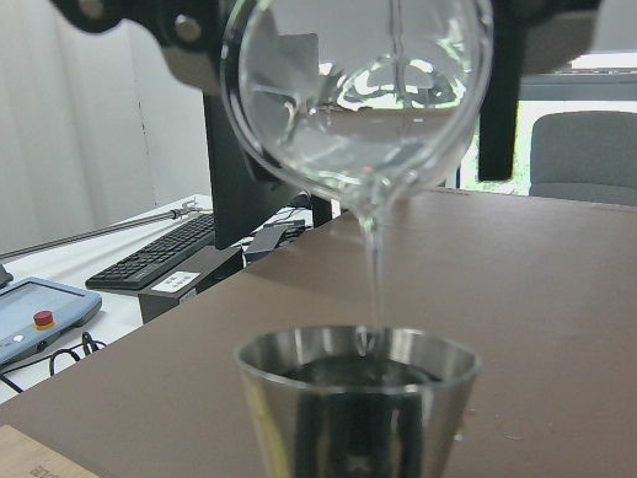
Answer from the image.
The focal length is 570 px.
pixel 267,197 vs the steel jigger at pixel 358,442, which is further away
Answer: pixel 267,197
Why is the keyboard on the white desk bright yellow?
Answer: The keyboard is actually black, not yellow.
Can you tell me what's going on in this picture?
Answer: A gripper is tipping a clear glass so that a clear liquid pours into a shiny metal cup on a brown table, with a keyboard and monitor in the background.
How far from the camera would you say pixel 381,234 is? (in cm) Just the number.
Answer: 104.2
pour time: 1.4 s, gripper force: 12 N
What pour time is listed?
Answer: 1.4 s
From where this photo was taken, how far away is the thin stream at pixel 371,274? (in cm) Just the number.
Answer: 86.0
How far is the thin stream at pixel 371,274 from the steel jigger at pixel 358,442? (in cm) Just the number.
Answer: 76.9
